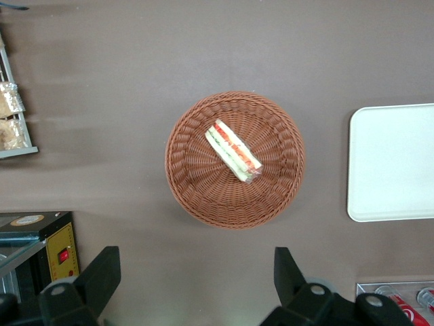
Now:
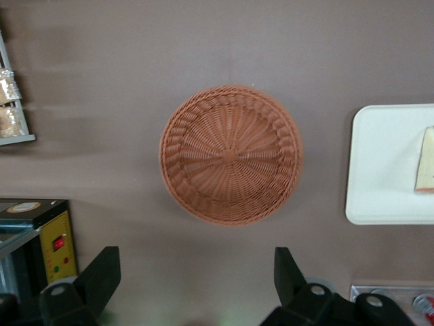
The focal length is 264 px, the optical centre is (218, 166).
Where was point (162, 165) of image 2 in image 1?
[168, 171]
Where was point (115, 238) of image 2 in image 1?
[120, 248]
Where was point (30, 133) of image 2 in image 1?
[32, 145]
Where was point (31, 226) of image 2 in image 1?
[37, 238]
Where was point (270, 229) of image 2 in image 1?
[275, 231]
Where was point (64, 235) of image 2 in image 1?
[69, 247]
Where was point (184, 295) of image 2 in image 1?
[191, 303]
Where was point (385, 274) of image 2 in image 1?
[389, 270]
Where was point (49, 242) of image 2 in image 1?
[54, 255]
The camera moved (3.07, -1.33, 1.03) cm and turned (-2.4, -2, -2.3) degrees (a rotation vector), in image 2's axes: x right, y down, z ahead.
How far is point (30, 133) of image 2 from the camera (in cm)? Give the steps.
Match in image 1: (32, 145)
Lens distortion: small
Corrected for the turn = (32, 145) rotated by (2.4, 2, 2.3) degrees = (46, 127)
Disparity in x = 46 - 30 = 16 px
Pixels from centre = 46 - 218 = -172 px
Depth = (focal length · move right - pixels from centre · move ahead) / disparity = (264 · 3.07 - (-172) · 1.03) / 16 = (810.48 - (-177.16)) / 16 = 987.64 / 16 = 61.7 cm
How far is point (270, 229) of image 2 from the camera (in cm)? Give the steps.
Match in image 1: (275, 231)
Lens distortion: small
Corrected for the turn = (275, 231) rotated by (2.4, 2, 2.3) degrees = (282, 222)
Disparity in x = 282 - 270 = 12 px
Pixels from centre = 282 - 218 = 64 px
Depth = (focal length · move right - pixels from centre · move ahead) / disparity = (264 · 3.07 - 64 · 1.03) / 12 = (810.48 - 65.92) / 12 = 744.56 / 12 = 62.0 cm
